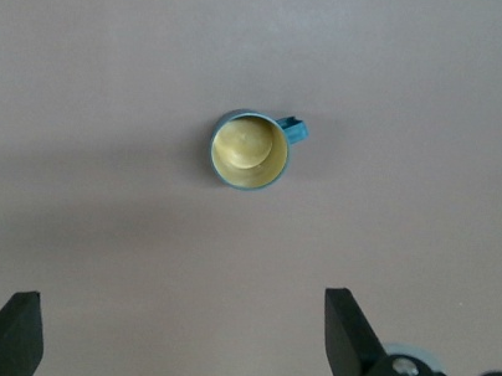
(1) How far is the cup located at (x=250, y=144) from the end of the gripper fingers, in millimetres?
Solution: 426 mm.
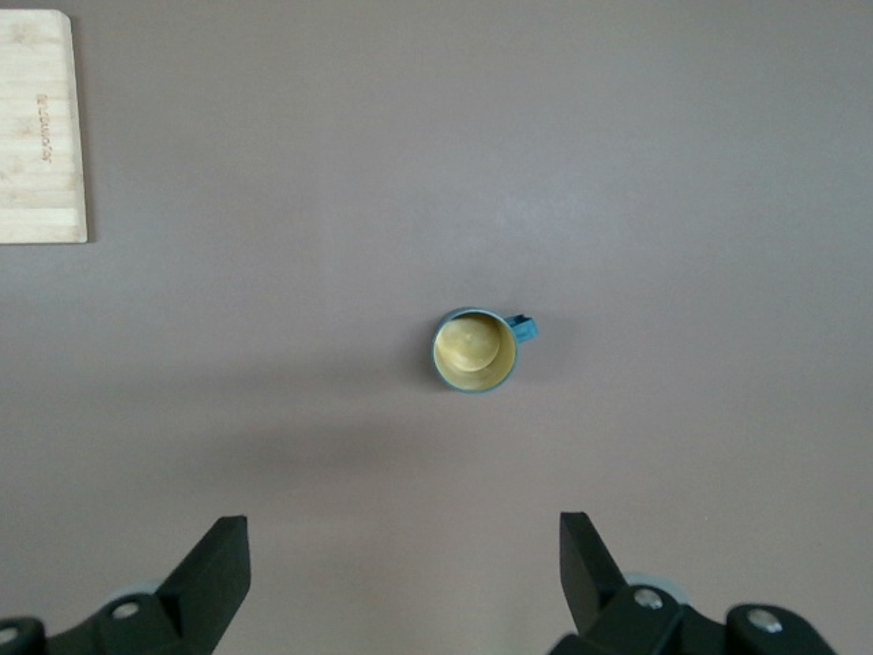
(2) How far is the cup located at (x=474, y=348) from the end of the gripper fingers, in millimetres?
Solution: 435 mm.
